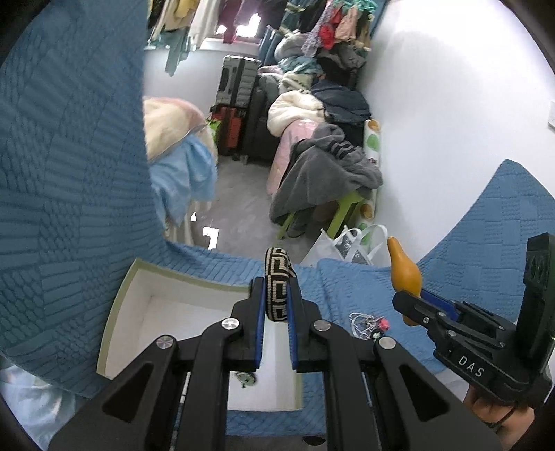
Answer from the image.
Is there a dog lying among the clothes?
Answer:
No, there is no dog in view.
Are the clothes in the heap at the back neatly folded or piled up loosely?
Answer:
Piled up loosely.
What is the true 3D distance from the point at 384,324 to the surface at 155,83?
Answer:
252.6 cm.
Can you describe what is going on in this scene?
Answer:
A black gripper is held over a pale, open-topped box resting on a blue-grey padded surface, with part of a hand visible at the right. Behind it, clothes are heaped in a pile and more garments hang near the top of the view. A suitcase stands against the far wall.
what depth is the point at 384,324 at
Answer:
39.1 cm.
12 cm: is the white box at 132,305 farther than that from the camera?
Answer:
Yes.
